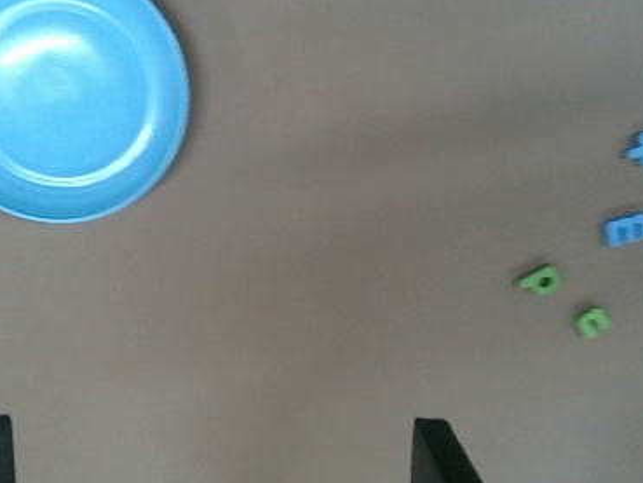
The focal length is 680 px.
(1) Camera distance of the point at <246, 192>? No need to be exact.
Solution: ~55 centimetres.
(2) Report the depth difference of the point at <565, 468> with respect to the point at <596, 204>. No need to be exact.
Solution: ~9 centimetres.
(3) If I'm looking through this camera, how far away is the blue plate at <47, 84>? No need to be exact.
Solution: ~49 centimetres.
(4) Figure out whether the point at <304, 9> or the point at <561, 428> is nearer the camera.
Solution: The point at <304, 9>.
